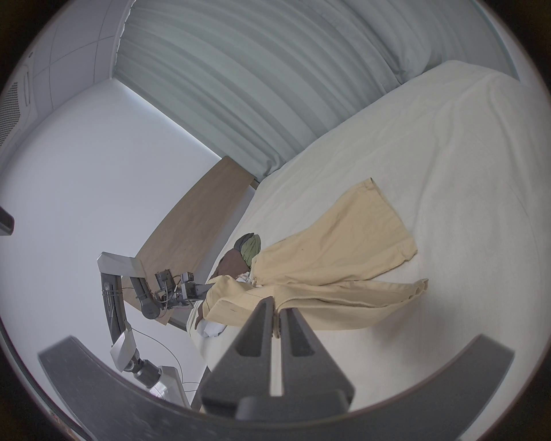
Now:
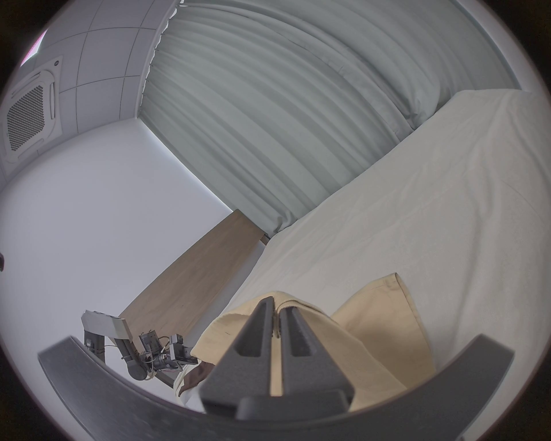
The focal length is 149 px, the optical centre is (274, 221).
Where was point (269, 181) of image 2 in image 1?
[259, 125]
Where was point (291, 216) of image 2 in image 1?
[279, 159]
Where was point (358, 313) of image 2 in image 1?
[344, 207]
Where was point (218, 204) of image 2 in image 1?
[206, 152]
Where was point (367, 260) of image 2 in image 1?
[350, 179]
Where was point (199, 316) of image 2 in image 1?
[201, 257]
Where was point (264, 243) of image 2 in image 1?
[254, 187]
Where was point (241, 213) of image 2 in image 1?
[231, 159]
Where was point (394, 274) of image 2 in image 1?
[370, 178]
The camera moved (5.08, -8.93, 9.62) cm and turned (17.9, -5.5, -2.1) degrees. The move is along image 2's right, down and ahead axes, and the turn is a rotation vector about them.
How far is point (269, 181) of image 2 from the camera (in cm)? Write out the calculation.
Match in image 1: (259, 125)
Lens distortion: too large to triangulate
Depth by eye ≈ 123.0 cm
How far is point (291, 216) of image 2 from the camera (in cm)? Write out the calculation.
Match in image 1: (279, 159)
Lens distortion: small
Corrected for the turn = (279, 159) rotated by (-17.9, 5.5, 2.1) degrees = (294, 209)
Disparity in y = 209 - 216 = -7 px, too small to triangulate
Depth by eye ≈ 134.2 cm
